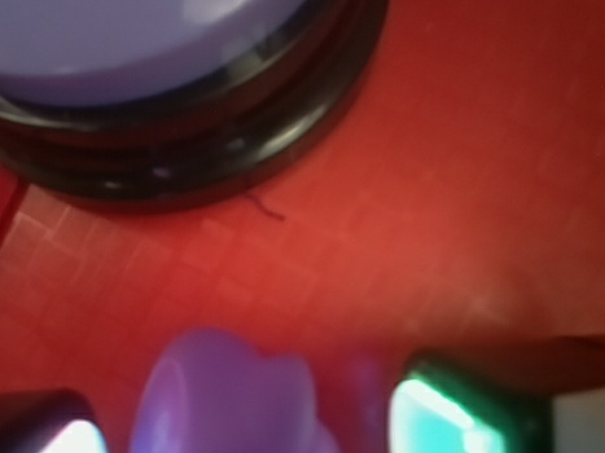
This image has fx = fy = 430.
Q1. Give the depth of the spot at (522, 40) relative to the camera. Measure in cm. A rough figure will do.
A1. 9 centimeters

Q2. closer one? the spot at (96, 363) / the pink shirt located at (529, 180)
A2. This photo doesn't show any pink shirt.

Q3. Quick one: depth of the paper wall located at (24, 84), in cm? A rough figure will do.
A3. I don't see any paper wall in this image.

Q4. How do the purple toy located at (226, 452) and the spot at (318, 304) compare, which is closer to the camera?
A4. the purple toy located at (226, 452)

Q5. What distance separates the spot at (216, 440) from the camera, in cm? A rough figure will do.
A5. 4 centimeters

